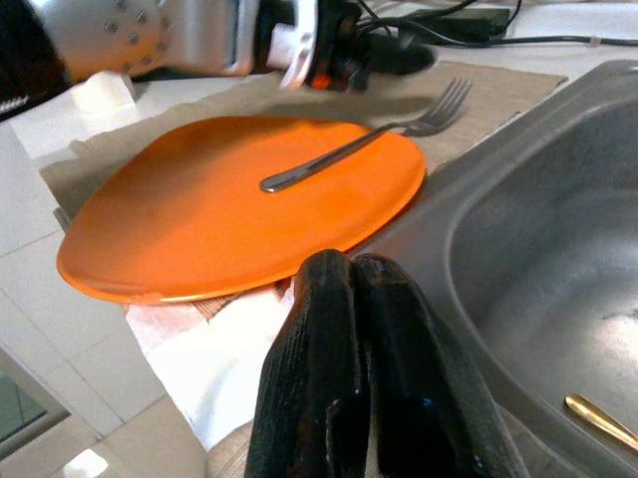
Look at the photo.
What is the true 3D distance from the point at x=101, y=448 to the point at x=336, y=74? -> The distance from the point at x=101, y=448 to the point at x=336, y=74 is 1.193 m.
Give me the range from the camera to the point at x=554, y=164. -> The estimated depth of the point at x=554, y=164 from the camera is 0.323 m.
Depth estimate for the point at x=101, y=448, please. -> Along the camera's viewing axis, the point at x=101, y=448 is 1.052 m out.
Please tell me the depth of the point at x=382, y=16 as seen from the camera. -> The depth at the point at x=382, y=16 is 0.616 m.
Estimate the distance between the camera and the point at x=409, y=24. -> The range from the camera to the point at x=409, y=24 is 0.536 m.
